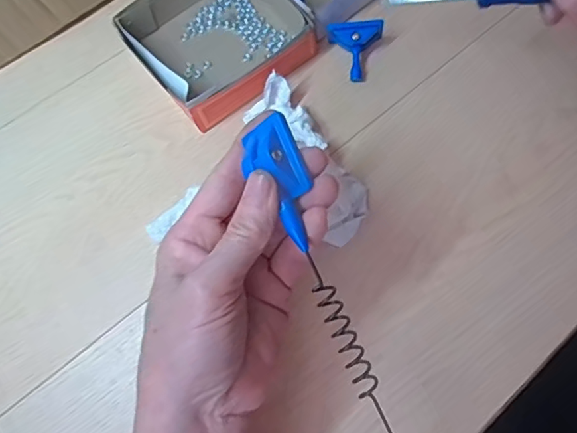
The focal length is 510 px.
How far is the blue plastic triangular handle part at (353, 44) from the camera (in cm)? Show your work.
Opposite edges: (356, 21), (356, 82)
Physical size: about 4.9 cm
Size in the image = 82 - 21 = 61 px
Distance from the camera = focal length * physical size / size in the image = 510 * 4.9 / 61 = 41.0 cm
